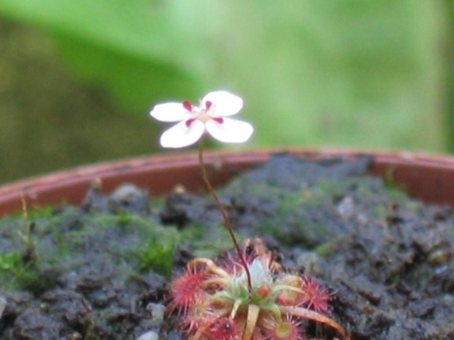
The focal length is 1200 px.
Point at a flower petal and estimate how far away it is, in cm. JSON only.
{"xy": [230, 130], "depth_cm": 9.8}
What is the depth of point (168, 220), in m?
0.13
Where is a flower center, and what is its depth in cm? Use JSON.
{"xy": [201, 113], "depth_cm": 9.9}
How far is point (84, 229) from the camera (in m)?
0.12
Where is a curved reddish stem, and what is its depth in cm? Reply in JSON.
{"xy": [222, 212], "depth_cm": 10.0}
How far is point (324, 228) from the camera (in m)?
0.13
